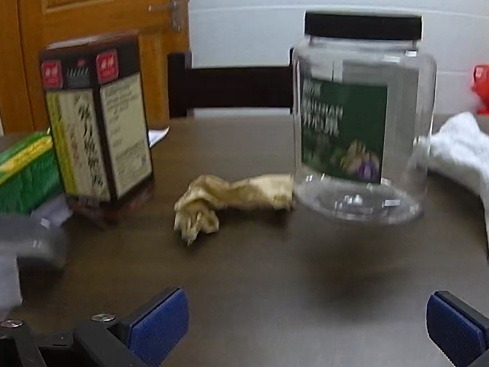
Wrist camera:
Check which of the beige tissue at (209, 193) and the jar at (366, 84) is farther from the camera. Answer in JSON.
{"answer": "beige tissue"}
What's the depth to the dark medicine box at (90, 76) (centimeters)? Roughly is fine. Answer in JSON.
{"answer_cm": 28}
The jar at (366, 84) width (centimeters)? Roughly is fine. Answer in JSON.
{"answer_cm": 11}
